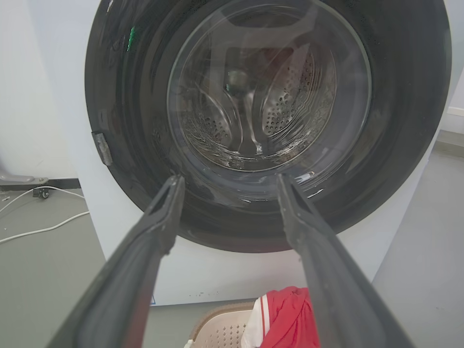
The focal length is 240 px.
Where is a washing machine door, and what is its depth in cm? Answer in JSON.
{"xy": [130, 120], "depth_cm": 32.2}
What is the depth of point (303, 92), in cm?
39.6
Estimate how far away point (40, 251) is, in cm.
74.8
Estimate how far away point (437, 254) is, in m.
0.732
